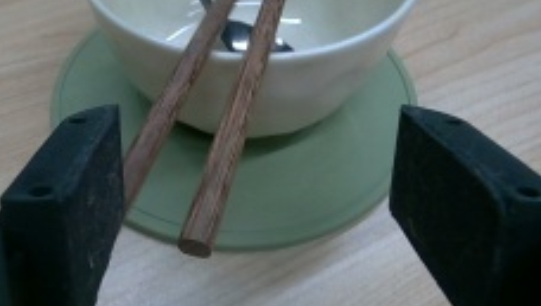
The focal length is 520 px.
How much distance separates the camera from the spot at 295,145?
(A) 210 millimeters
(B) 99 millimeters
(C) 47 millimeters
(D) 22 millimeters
(A) 210 millimeters
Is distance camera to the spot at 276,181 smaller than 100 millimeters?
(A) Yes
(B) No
(B) No
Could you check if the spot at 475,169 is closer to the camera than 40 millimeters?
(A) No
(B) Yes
(A) No
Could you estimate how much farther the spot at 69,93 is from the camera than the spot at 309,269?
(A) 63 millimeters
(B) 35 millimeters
(B) 35 millimeters
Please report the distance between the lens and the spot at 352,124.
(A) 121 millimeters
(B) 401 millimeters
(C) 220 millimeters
(C) 220 millimeters
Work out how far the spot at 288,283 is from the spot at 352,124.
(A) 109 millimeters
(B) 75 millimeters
(B) 75 millimeters
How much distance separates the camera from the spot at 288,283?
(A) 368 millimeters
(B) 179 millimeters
(B) 179 millimeters
